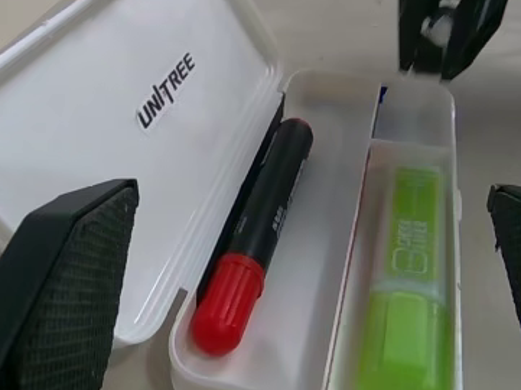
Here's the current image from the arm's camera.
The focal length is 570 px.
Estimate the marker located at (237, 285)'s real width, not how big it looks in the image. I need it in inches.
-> 0.6 in
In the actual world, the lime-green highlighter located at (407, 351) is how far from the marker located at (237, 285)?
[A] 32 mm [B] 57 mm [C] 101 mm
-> [B]
